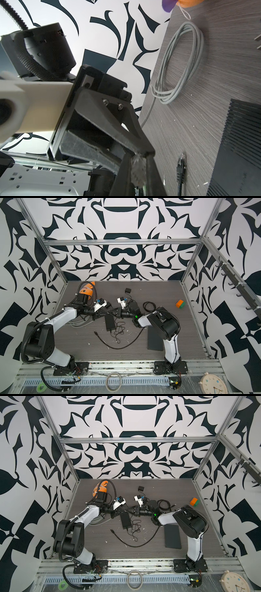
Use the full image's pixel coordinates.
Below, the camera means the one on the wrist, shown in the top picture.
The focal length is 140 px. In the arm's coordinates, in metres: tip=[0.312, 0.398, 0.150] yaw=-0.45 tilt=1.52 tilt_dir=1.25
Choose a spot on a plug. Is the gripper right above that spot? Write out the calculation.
Plug: at (181, 172)
Spot straight below the gripper: (254, 185)
Error right in the image ≈ -0.120 m
Error up in the image ≈ 0.064 m
Image right, in the arm's axes = (cos(yaw), sin(yaw)) = (cos(-0.45), sin(-0.45)) = (0.900, -0.435)
Image up, in the arm's axes = (-sin(yaw), cos(yaw)) = (0.435, 0.900)
Move = error right × image right + error up × image up = -0.120 × (0.900, -0.435) + 0.064 × (0.435, 0.900) = (-0.080, 0.110) m
Goal = tip + move = (0.312, 0.398) + (-0.080, 0.110) = (0.232, 0.508) m
Length of the move = √((-0.080)² + 0.110²) = 0.136 m
Lined up (within 0.02 m)? 0.136 ≥ 0.02, so no
